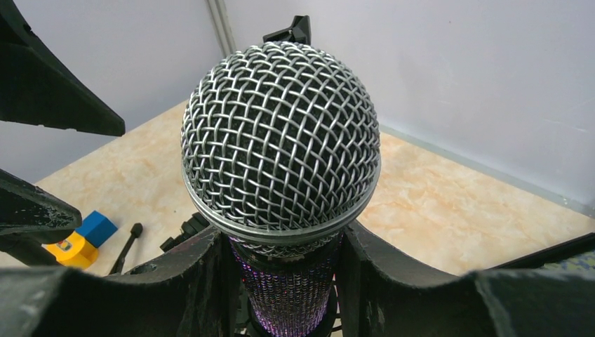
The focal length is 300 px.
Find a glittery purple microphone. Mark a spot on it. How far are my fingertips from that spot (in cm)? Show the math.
Where the fingertips would meet: pixel (289, 212), depth ~ 14.9 cm
Glittery purple microphone: pixel (281, 133), depth ~ 7.0 cm
Forward = object depth - fingertip depth = 7.0 - 14.9 = -7.9 cm
Right of the fingertips ~ 0.0 cm
Down from the fingertips ~ -2.9 cm
Total distance = sqrt(forward**2 + right**2 + down**2) = sqrt((-7.9)**2 + 0.0**2 + (-2.9)**2) = 8.4 cm
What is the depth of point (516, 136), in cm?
42.1
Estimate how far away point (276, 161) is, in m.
0.071
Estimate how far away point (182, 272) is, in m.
0.069
